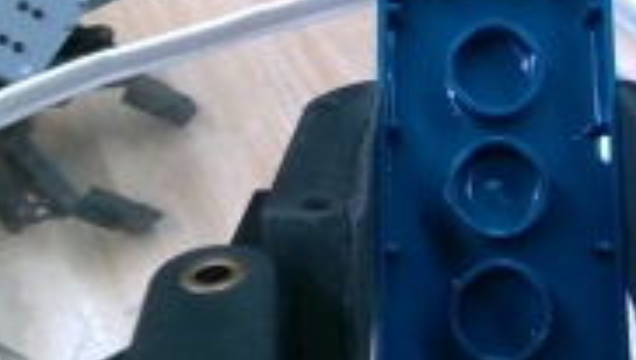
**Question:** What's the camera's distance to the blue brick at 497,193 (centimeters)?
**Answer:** 10.1 cm

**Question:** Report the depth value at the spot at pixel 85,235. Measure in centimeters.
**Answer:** 44.8 cm

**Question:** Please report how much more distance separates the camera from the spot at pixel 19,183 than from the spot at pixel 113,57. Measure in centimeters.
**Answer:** 17.5 cm

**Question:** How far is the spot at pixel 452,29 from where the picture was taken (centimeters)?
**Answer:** 10.9 cm

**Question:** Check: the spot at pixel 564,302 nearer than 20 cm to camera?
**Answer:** yes

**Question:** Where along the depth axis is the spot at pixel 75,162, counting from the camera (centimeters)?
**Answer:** 47.8 cm

